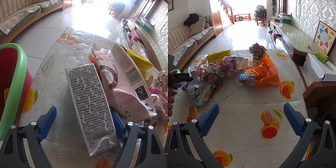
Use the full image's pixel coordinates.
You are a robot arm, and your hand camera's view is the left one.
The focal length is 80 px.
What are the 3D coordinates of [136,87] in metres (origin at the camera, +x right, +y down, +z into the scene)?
(0.075, 0.004, 0.097)

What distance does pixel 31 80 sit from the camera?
0.433 feet

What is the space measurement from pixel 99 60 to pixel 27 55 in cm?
83.0

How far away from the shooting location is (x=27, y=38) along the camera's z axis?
71.6 cm

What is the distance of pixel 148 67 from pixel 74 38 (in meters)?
0.226

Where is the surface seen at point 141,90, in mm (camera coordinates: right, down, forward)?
(81, 8, 90)

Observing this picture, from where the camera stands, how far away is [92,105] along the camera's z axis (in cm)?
8.2

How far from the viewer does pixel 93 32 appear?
1.000 m

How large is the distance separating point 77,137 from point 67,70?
0.104m

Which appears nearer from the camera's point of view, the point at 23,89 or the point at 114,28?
the point at 23,89

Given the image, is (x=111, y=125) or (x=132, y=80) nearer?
(x=111, y=125)

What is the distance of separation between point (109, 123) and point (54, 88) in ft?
0.335

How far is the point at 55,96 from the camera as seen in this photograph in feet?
0.413

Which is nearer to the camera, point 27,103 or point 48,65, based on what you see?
point 27,103

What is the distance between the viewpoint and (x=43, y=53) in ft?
2.214

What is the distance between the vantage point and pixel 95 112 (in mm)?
79

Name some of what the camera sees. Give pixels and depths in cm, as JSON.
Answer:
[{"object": "torn pink carton", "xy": [123, 82], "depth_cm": 10.9}, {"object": "white drink carton", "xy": [90, 103], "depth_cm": 8.1}, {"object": "yellow box", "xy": [139, 58], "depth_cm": 14.9}]

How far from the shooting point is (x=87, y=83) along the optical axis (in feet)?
0.292
